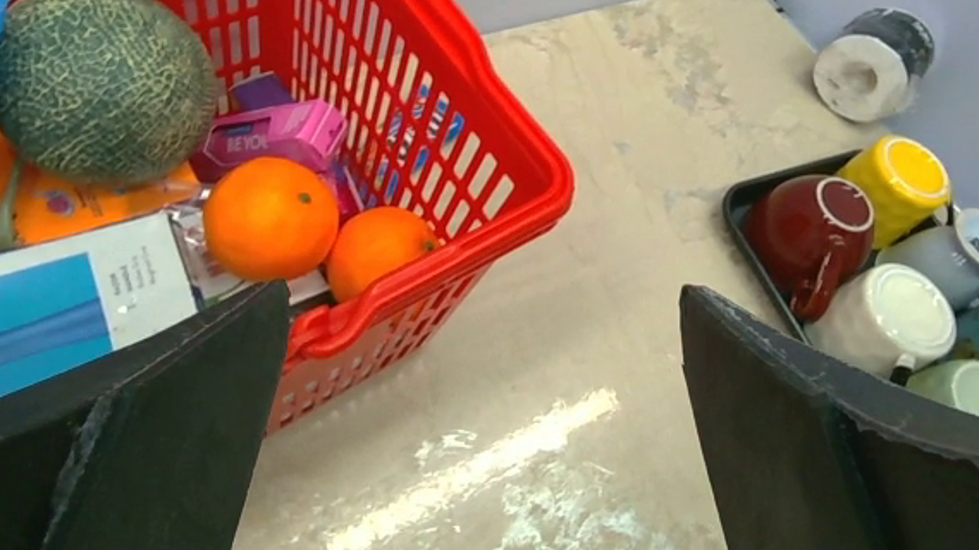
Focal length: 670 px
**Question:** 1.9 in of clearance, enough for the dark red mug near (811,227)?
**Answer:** no

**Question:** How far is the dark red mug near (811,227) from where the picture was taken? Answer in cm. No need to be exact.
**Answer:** approximately 59 cm

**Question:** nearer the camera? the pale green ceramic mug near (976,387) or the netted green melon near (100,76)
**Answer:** the netted green melon

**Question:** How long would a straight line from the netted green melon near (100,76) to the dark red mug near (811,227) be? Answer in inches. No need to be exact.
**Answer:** approximately 21 in

